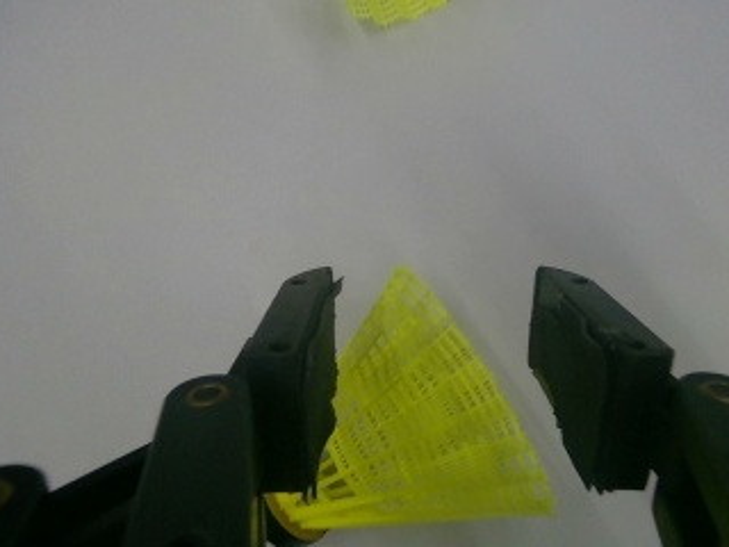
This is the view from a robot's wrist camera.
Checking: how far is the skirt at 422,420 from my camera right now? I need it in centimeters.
12.9 cm
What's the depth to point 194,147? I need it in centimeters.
18.0 cm
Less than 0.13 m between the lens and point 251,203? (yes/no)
no
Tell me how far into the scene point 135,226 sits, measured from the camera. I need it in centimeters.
17.3 cm
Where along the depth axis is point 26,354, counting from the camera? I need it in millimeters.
165 mm
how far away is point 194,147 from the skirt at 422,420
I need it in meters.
0.124 m
